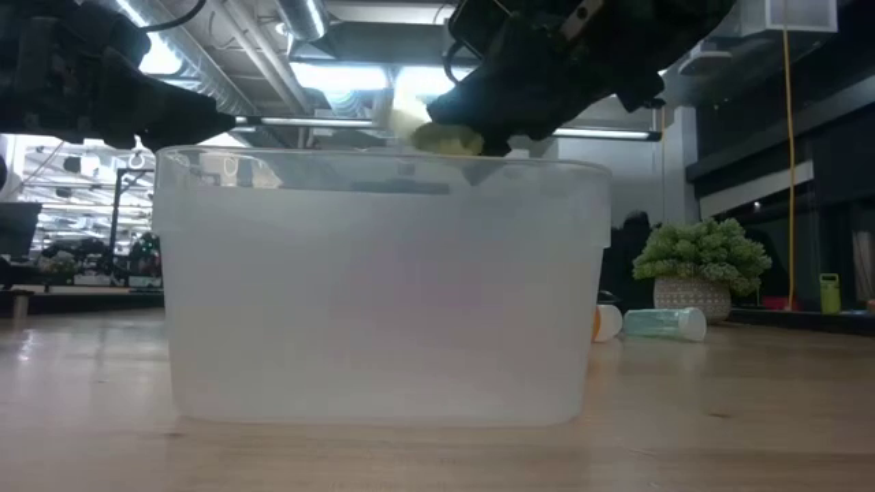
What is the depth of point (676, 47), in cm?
35.1
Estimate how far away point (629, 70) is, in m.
0.34
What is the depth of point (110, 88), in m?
0.34
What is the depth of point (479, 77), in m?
0.26
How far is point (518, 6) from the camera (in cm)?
29.9
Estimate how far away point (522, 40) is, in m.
0.26
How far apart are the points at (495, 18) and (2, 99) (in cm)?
39.5
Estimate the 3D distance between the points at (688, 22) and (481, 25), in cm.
16.0
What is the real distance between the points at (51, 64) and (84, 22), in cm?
10.2
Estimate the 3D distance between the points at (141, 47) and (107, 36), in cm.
3.9
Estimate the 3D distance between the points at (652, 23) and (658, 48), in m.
0.02
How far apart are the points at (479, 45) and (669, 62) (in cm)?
17.1
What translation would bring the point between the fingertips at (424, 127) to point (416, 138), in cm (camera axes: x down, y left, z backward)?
0.4, 0.5, -1.2
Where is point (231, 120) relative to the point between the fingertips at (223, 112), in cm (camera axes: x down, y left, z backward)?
0.2, 0.1, -1.8
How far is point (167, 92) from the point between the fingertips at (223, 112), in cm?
4.4
